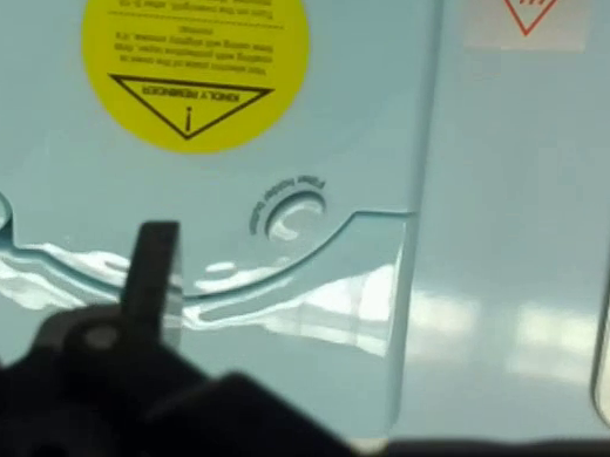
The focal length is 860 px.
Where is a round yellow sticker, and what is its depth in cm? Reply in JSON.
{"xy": [194, 22], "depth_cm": 24.3}
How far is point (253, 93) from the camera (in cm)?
24.7
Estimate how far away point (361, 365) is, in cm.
27.2
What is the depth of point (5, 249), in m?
0.263
